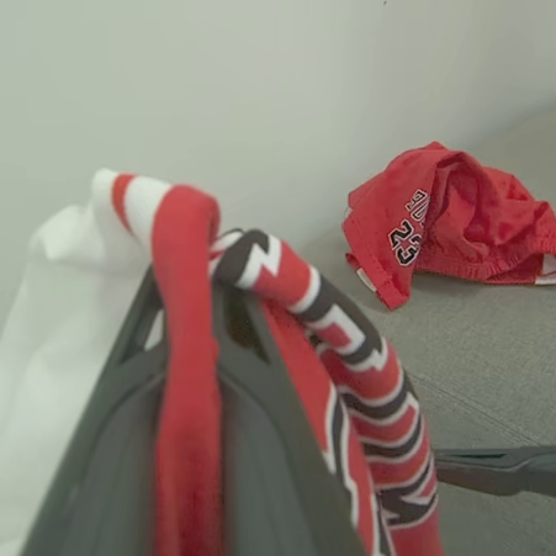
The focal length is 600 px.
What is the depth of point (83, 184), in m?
0.642
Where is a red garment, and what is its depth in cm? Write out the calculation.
Position in the image: (445, 218)
Opposite edges: (346, 235), (549, 204)
Size in pixels = √((549 − 346)² + (235 − 204)²) = 205 px
True size ≈ 18.5 cm
Distance = focal length × true size / size in pixels = 600 × 18.5 / 205 = 54.1 cm
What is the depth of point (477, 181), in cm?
52.6
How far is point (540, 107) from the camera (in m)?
1.235
